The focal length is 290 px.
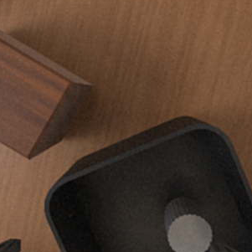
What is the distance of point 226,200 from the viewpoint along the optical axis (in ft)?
0.562

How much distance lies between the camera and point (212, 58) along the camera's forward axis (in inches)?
6.52

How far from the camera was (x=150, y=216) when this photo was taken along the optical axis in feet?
0.573

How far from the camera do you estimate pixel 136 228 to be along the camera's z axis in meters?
0.176

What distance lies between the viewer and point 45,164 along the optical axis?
0.178 m

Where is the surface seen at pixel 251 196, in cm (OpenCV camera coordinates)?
(5.4, 3.0, 12.7)

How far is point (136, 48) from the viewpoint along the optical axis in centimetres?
16.7

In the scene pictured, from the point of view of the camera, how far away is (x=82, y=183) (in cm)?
17.5

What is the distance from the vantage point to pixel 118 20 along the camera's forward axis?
6.55 inches

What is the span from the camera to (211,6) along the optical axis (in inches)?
6.40
